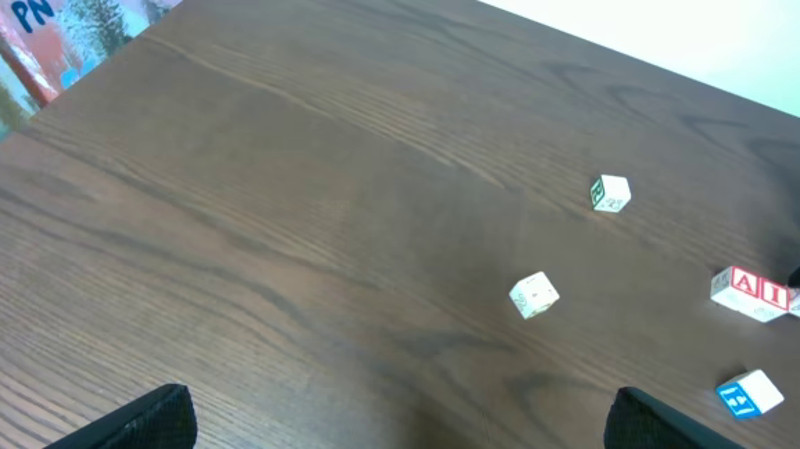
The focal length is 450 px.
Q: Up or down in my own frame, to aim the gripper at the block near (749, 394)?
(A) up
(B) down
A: B
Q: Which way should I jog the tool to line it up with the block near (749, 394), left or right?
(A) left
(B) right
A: B
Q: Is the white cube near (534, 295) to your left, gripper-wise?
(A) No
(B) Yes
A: A
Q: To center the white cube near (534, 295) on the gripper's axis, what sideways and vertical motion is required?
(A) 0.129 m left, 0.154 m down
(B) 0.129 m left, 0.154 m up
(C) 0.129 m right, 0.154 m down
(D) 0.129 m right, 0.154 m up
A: C
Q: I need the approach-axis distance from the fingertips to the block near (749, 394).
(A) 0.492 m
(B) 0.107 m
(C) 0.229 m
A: C
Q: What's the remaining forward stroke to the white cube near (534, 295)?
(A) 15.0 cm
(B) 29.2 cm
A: B
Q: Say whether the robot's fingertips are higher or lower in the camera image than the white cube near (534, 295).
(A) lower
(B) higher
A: A
